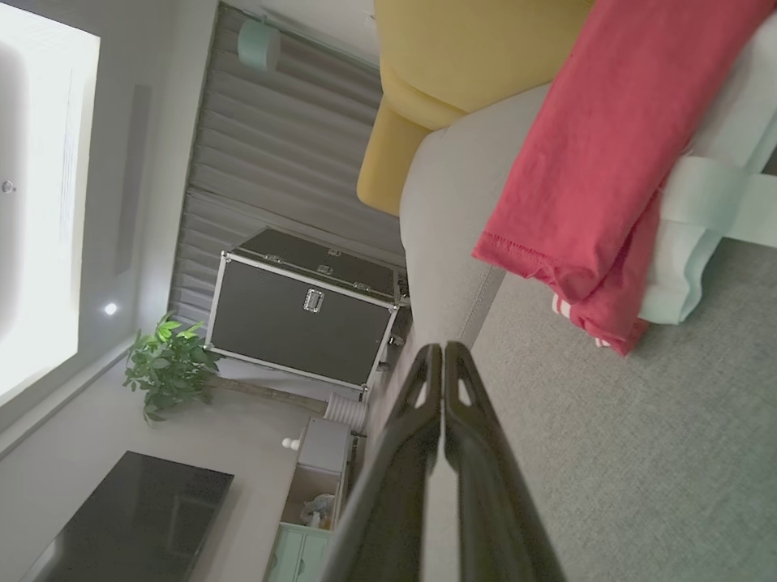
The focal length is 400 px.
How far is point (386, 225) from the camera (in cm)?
363.1
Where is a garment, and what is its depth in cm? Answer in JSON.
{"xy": [616, 154], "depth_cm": 17.4}
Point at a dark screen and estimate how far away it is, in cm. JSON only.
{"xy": [138, 519], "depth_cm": 224.1}
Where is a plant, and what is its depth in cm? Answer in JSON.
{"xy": [167, 365], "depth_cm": 296.2}
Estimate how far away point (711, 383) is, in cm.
15.0
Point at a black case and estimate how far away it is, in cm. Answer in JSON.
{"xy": [301, 308], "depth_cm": 269.1}
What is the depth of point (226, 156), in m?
3.318
